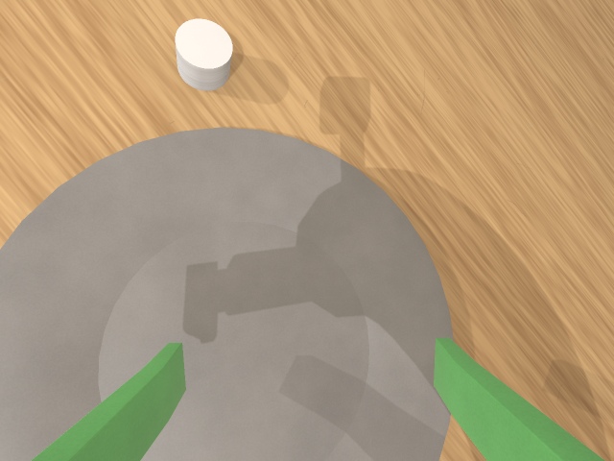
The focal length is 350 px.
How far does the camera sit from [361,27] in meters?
0.27

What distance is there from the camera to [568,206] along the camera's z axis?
29.5cm

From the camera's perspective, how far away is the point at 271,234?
21.1 cm

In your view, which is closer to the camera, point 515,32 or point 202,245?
point 202,245

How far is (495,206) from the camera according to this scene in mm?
272

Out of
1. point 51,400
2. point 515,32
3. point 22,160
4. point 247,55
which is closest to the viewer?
point 51,400

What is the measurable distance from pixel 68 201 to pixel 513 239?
0.29 m

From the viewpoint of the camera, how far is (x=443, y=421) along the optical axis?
0.691 feet

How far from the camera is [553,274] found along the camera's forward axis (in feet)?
0.91

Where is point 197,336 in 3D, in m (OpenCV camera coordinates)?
(-0.059, 0.057, 0.189)

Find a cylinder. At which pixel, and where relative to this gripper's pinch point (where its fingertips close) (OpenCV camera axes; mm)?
[203,54], offset (-60, -158, 49)

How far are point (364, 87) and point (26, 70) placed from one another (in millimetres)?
206

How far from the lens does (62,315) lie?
0.17 meters

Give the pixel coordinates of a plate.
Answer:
(246,297)

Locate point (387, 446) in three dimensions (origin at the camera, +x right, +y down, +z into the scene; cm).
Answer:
(4.6, 12.4, 20.1)

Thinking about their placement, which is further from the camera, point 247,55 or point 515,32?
point 515,32

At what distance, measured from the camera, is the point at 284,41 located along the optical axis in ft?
0.80

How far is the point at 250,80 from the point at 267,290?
5.39 inches

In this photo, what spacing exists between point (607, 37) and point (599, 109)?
90mm
